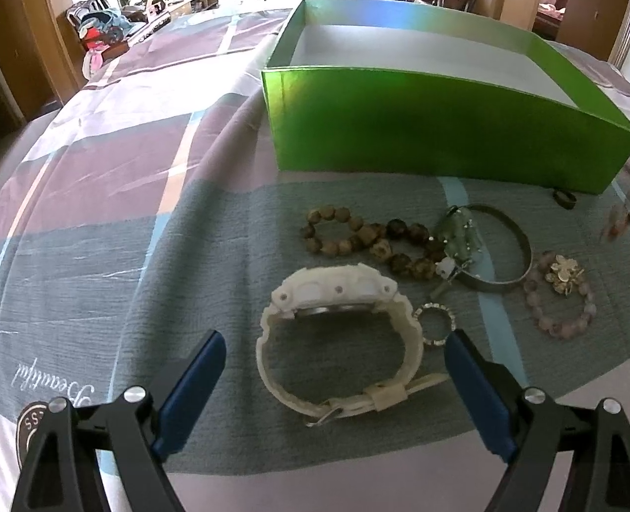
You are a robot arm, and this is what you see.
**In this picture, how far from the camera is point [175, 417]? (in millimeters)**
approximately 69 mm

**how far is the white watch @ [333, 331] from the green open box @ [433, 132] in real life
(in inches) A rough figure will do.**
approximately 5 in

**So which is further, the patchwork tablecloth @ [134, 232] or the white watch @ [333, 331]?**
the patchwork tablecloth

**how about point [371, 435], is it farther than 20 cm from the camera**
no

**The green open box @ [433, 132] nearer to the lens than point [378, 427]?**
no

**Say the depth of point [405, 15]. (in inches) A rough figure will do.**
approximately 9 in

